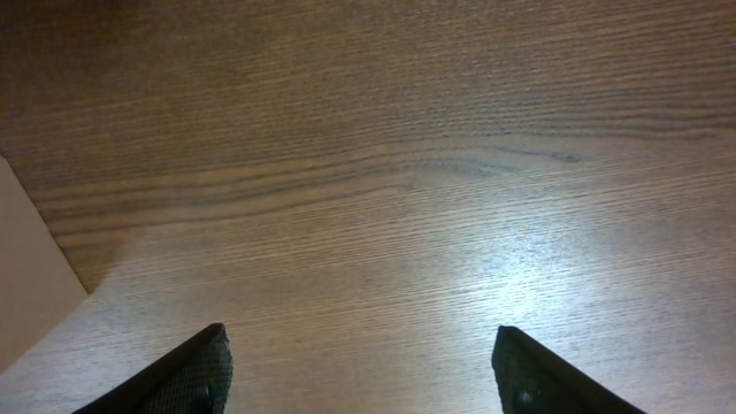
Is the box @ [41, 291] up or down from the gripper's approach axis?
down
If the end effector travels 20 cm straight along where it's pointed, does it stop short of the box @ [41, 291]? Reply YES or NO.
NO
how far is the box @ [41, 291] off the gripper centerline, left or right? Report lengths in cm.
left: 17.4 cm
